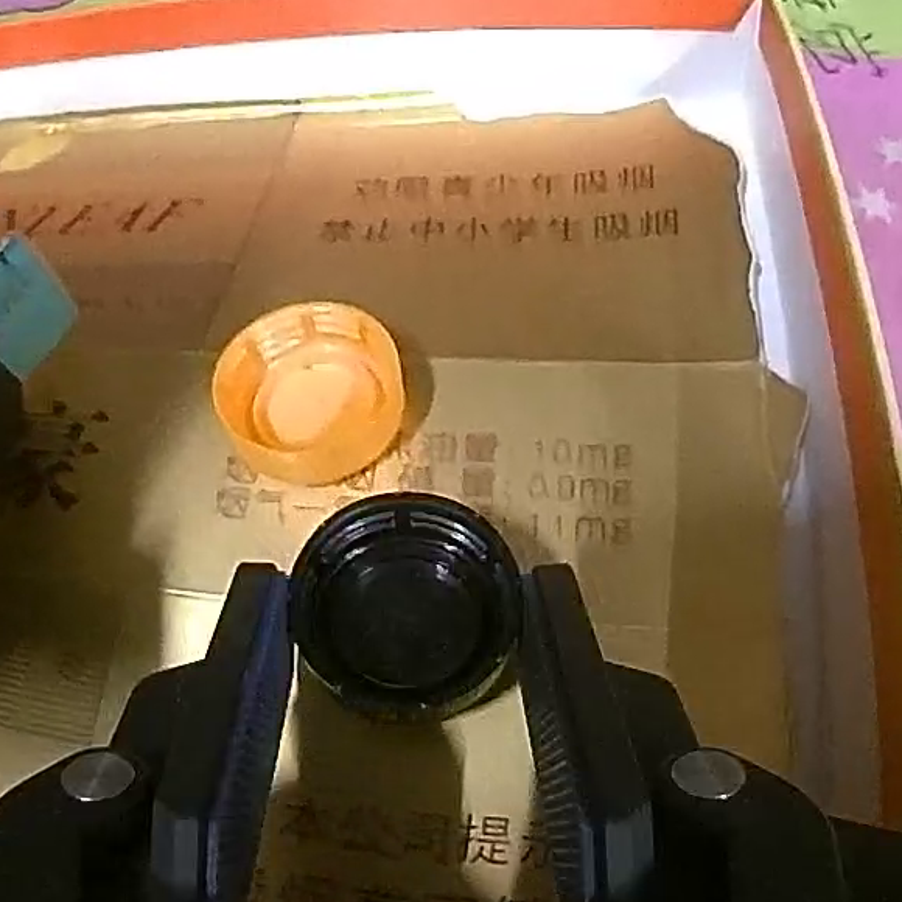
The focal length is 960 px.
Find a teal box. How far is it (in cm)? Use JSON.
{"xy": [8, 296], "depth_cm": 16.6}
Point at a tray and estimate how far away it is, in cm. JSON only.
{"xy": [793, 153], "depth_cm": 17.0}
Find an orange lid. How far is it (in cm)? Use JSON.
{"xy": [307, 389], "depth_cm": 15.6}
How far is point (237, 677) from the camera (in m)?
0.092
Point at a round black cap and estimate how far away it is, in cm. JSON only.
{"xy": [411, 621], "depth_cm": 11.7}
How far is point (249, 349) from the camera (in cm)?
15.9
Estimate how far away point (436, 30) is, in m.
0.215
